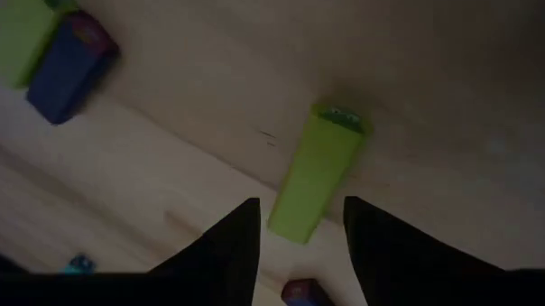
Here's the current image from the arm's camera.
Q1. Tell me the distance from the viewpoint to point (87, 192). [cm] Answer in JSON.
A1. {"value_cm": 24.2}

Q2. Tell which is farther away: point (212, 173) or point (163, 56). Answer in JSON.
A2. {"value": "point (212, 173)"}

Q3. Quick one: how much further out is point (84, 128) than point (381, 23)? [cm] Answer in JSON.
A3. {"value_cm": 9.6}

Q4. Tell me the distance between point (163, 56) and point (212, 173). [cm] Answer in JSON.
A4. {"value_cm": 6.9}

